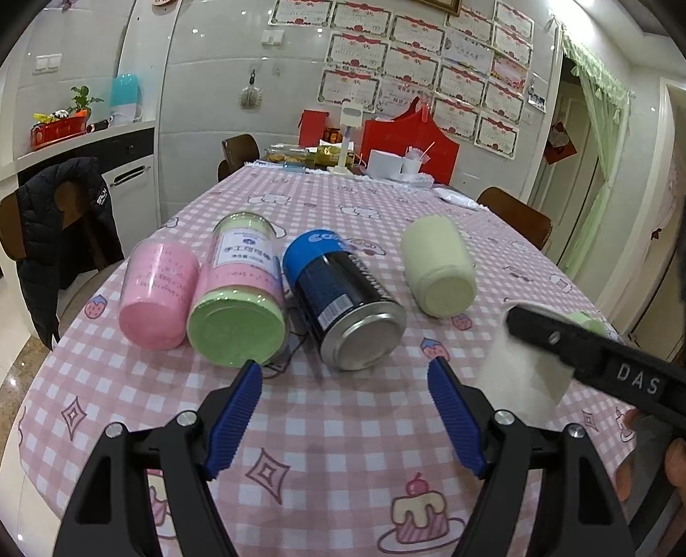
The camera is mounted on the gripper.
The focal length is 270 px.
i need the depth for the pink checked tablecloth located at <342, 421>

~16.0 cm

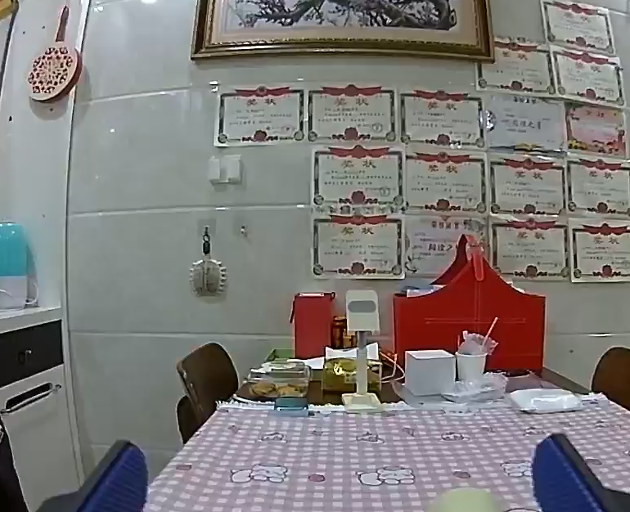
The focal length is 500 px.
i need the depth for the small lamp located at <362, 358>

~99.9 cm

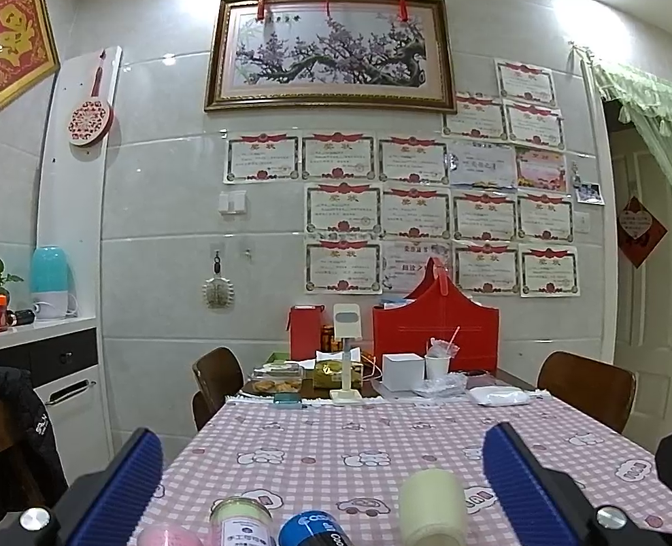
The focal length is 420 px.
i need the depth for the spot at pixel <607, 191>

~154.0 cm

